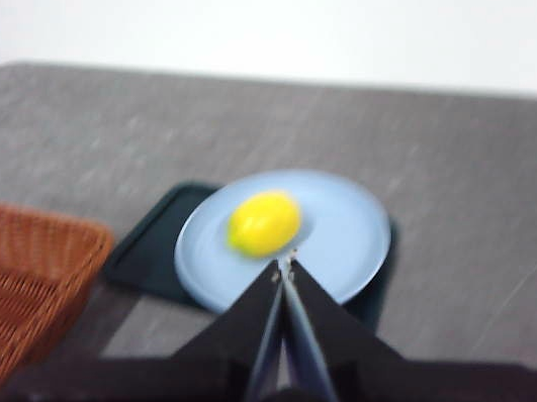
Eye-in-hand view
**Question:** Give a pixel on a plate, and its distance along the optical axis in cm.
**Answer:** (347, 235), 45.1 cm

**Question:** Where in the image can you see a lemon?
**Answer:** (263, 223)

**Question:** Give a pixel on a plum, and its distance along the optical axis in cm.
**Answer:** No plum in view, so I can't say.

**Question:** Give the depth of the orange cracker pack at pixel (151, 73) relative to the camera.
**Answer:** I'd need a view that shows the orange cracker pack, and this one doesn't.

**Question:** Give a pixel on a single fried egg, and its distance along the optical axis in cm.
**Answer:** I can't tell, because I don't see any single fried egg.

